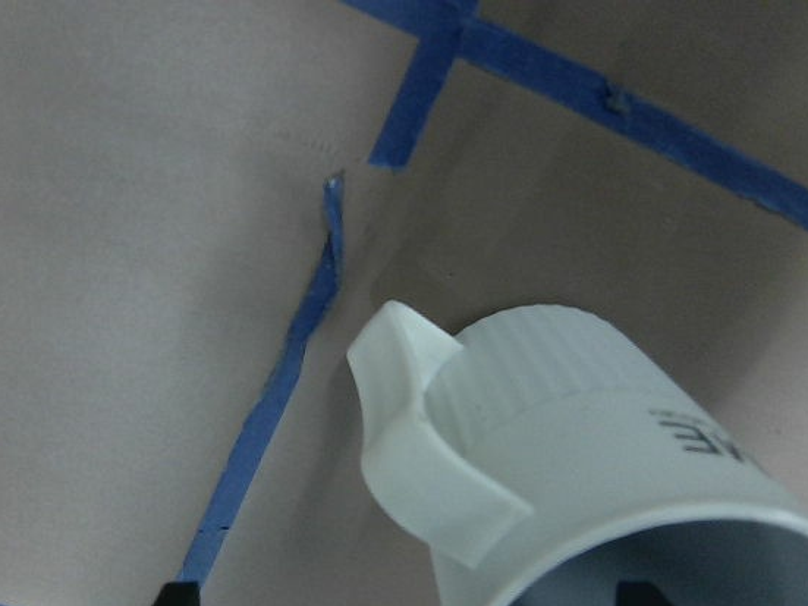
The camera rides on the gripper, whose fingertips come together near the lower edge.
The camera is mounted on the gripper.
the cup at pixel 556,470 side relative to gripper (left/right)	right
